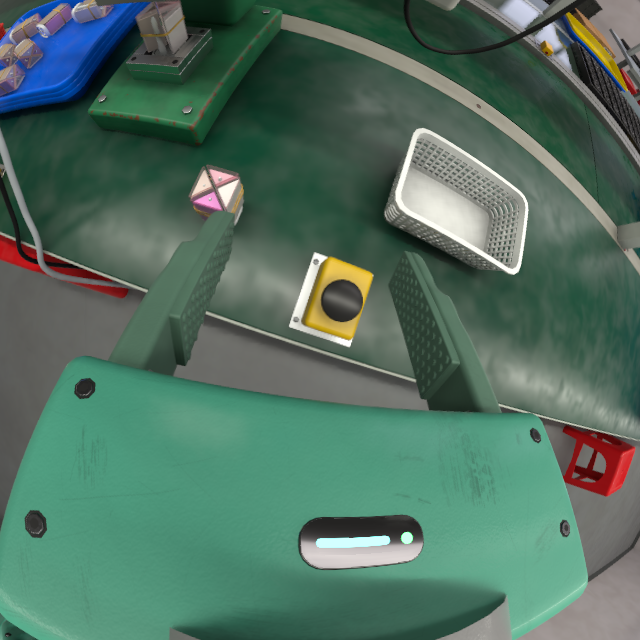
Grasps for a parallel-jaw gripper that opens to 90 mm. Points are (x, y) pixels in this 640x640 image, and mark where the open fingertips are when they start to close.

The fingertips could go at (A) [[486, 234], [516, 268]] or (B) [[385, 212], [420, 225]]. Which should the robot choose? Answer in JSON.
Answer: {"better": "A", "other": "too_narrow"}

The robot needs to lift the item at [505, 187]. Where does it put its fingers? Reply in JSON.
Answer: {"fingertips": [[373, 179], [408, 190]]}

